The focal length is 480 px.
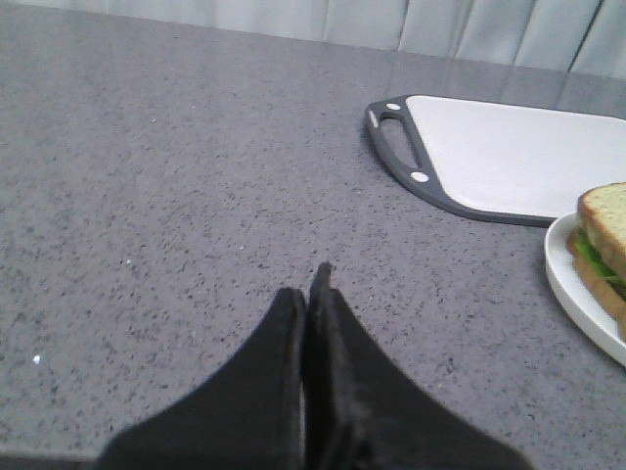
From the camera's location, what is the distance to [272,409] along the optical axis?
67mm

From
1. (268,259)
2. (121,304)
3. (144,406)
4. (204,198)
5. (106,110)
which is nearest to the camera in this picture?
(144,406)

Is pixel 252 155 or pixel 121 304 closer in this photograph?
pixel 121 304

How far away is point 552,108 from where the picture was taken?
0.62m

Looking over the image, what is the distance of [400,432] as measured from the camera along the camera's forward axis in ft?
0.20

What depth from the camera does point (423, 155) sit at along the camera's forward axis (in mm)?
460

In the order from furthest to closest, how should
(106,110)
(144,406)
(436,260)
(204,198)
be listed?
1. (106,110)
2. (204,198)
3. (436,260)
4. (144,406)

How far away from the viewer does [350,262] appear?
33.0 cm

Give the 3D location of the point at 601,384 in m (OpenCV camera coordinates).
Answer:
(0.162, 0.097, 0.273)

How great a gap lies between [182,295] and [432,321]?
6.02 inches

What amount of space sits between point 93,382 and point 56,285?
7.5 centimetres

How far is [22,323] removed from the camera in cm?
25.8

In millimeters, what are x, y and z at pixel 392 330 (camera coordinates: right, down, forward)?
(47, 70, 286)

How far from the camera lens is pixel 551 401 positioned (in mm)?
259

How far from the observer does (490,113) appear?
568 mm

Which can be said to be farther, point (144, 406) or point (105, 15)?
point (105, 15)

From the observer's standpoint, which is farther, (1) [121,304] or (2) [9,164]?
(2) [9,164]

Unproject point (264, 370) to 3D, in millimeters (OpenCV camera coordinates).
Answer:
(-8, 26, 80)

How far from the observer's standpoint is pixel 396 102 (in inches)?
21.90

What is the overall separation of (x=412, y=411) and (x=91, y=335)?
0.766ft

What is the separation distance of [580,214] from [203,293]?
262 mm

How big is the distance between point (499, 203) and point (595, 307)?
0.12 meters

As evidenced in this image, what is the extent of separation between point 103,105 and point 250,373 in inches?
17.98
